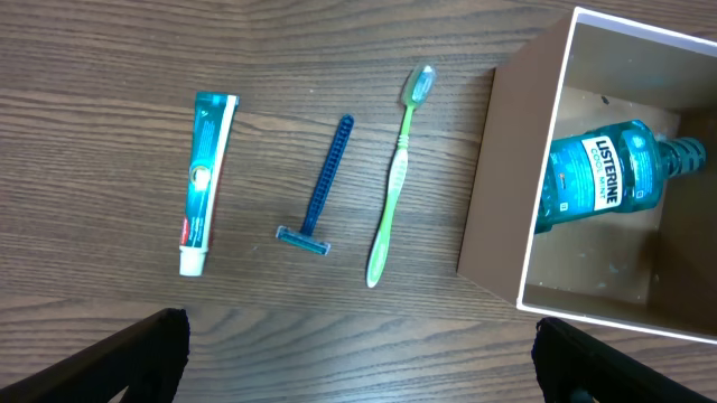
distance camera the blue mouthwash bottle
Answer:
0.283 m
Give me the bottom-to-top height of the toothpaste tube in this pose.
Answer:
0.022 m
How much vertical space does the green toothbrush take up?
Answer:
0.020 m
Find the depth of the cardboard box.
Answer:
0.327 m
